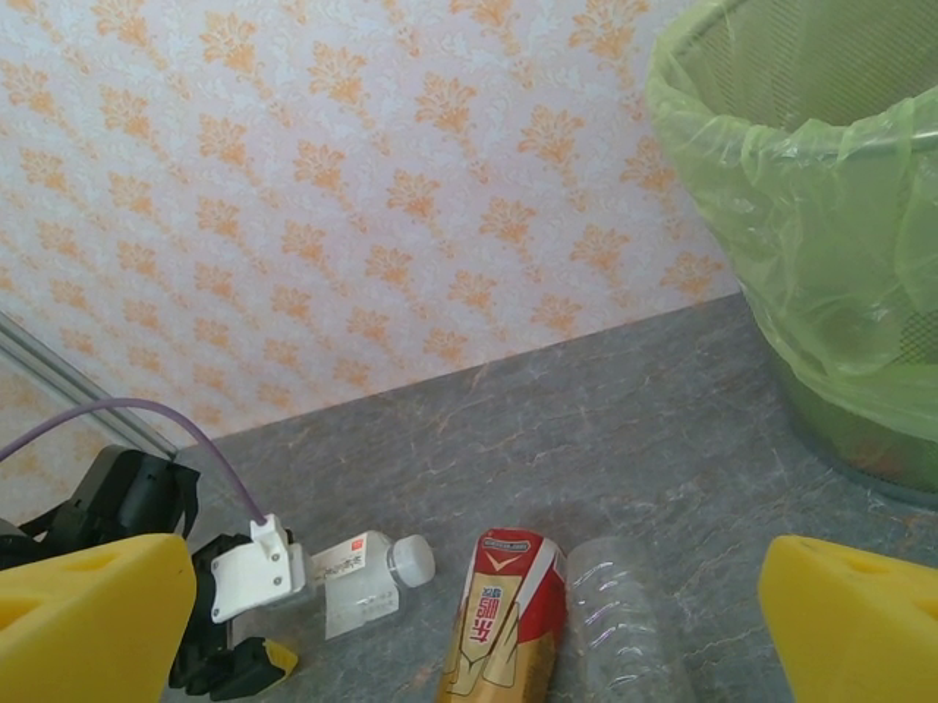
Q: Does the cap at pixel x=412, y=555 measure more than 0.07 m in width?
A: No
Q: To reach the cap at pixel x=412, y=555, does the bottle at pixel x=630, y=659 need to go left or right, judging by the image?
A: Left
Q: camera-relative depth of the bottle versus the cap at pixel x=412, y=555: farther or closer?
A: Closer
